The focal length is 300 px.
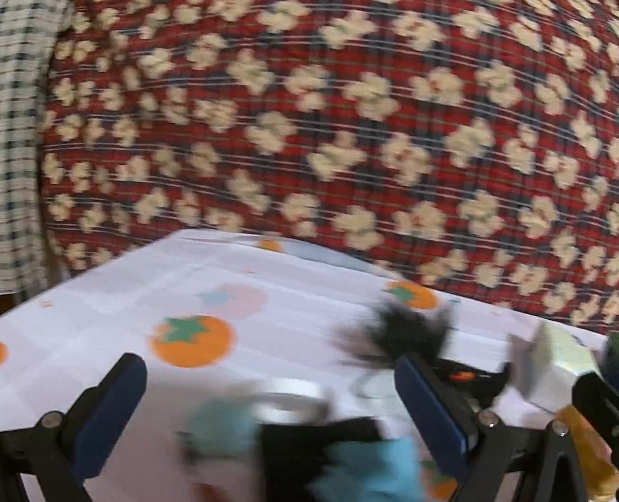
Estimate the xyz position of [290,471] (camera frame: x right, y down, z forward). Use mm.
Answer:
(-7, 125, 136)

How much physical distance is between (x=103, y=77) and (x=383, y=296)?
767 millimetres

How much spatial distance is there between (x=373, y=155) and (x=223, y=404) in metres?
0.375

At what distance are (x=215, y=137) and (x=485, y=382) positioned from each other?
504 millimetres

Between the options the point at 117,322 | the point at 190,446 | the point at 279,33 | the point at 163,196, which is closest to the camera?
the point at 190,446

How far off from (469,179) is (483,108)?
0.368ft

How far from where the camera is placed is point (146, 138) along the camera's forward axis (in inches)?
20.81

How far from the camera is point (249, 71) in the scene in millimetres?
409

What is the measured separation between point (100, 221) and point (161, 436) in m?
0.633

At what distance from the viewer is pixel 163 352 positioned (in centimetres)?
23.0

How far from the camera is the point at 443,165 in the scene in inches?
15.64

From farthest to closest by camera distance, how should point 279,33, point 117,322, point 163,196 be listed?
point 163,196 → point 279,33 → point 117,322

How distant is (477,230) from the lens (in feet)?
1.371

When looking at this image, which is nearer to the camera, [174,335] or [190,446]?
[190,446]

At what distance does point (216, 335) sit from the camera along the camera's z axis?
274 mm

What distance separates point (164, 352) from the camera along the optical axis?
0.760ft

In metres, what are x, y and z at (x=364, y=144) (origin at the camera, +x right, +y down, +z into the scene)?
(0.083, -0.155, 0.414)

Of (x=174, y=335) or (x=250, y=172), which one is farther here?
(x=250, y=172)

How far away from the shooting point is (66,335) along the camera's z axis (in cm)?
20.8

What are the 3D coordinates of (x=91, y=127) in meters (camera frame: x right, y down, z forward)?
(-0.501, -0.307, 0.523)

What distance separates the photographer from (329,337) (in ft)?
1.001

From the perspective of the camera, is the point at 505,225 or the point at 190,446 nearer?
the point at 190,446

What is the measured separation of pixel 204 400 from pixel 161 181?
1.637 feet
